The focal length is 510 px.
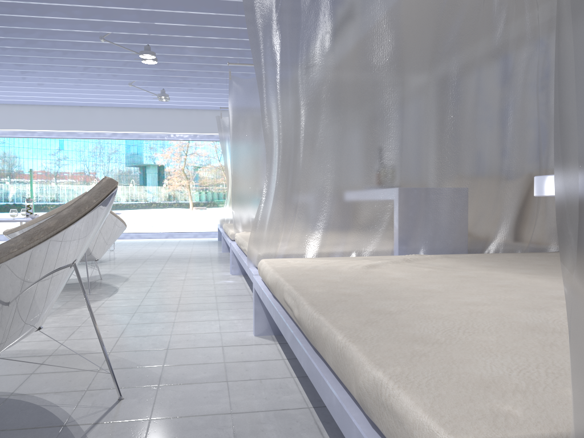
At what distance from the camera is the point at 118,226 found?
408cm

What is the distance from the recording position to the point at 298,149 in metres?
2.62

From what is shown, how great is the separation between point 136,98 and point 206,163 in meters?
2.92

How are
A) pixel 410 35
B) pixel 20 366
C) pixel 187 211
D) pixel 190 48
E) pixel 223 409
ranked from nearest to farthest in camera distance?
pixel 223 409, pixel 20 366, pixel 410 35, pixel 190 48, pixel 187 211

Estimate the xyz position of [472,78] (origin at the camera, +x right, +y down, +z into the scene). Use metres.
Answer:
(0.98, -0.76, 2.74)

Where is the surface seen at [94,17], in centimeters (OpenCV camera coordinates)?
(-191, -195, 490)

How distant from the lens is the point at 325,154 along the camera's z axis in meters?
2.63

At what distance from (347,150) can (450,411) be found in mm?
2085

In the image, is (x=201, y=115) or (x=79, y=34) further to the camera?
(x=201, y=115)

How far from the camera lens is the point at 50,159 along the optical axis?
10811 mm

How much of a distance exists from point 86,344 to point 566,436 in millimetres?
2251

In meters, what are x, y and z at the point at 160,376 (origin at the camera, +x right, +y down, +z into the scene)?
(-0.51, 0.61, 1.95)

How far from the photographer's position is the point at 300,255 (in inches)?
103

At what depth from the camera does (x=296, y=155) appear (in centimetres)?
262

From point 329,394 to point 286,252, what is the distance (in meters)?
1.64

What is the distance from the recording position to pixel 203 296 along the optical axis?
3617mm

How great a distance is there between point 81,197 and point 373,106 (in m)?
1.62

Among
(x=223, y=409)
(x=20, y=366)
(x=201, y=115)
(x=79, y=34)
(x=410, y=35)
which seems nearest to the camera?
(x=223, y=409)

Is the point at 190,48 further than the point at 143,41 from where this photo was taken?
Yes

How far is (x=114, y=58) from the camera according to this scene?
627cm

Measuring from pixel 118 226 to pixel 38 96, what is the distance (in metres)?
5.57

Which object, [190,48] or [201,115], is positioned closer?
[190,48]

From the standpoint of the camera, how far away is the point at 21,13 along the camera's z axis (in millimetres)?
4787
